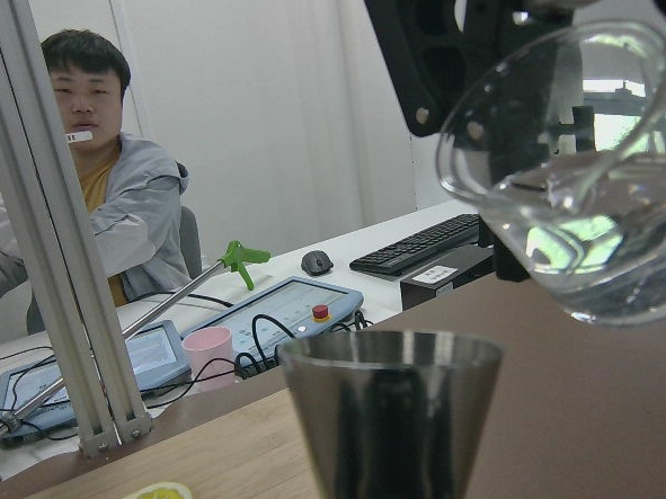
Q1. Now find how far the surface at x=145, y=101 is from the surface at x=531, y=408.
A1. Close to 2.23 meters.

Q2. Now find how far the surface at x=234, y=41 is from the surface at x=191, y=45.
A2. Close to 0.22 meters.

Q3. Now find how far the surface at x=585, y=328 is from the surface at x=262, y=285.
A3. Close to 0.74 meters.

Q4. Find the distance between the surface at x=145, y=101 and the camera.
A4. It's about 2.33 meters away.

Q5. Report the depth value at the surface at x=219, y=23.
A5. Somewhere near 2.45 meters.

Q6. For this image, determine the depth of the surface at x=234, y=41.
A6. Close to 2.50 meters.

